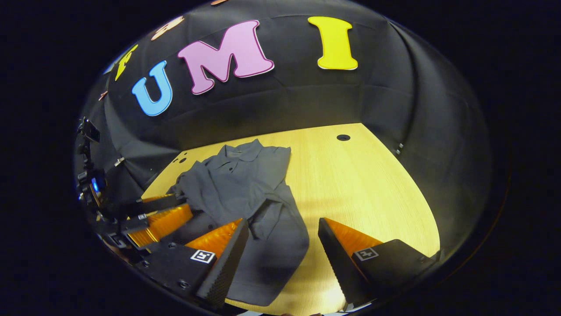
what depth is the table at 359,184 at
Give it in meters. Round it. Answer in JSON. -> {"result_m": 0.30}
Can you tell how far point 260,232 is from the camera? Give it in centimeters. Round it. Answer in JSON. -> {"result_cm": 23}
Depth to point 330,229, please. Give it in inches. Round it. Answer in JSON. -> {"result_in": 4}
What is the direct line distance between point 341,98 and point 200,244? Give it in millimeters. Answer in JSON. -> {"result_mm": 641}
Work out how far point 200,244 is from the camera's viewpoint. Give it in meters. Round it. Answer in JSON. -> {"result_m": 0.08}
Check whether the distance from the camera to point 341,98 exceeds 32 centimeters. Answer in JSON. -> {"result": true}
